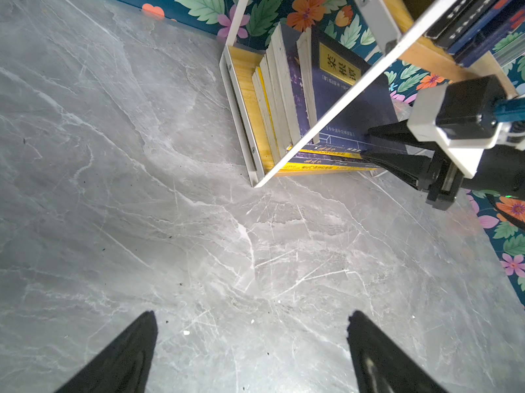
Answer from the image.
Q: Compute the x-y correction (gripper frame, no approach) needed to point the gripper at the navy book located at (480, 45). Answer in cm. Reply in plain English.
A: In the gripper's own frame, pointing the fingers straight at the navy book located at (480, 45) calls for a shift of 16.3 centimeters right and 10.9 centimeters up.
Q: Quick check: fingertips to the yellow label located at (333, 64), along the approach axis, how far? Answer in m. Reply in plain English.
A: The approach depth from the fingertips to the yellow label located at (333, 64) is about 0.253 meters.
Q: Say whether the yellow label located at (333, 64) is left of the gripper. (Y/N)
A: N
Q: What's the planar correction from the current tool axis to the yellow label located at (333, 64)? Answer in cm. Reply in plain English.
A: To center the yellow label located at (333, 64) on the tool axis, the gripper moves 10.3 centimeters right and 10.6 centimeters up.
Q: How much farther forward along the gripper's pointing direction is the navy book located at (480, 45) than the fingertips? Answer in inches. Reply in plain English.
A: In the pointing direction, the distance still to close between the jaws and the navy book located at (480, 45) is 4.8 inches.
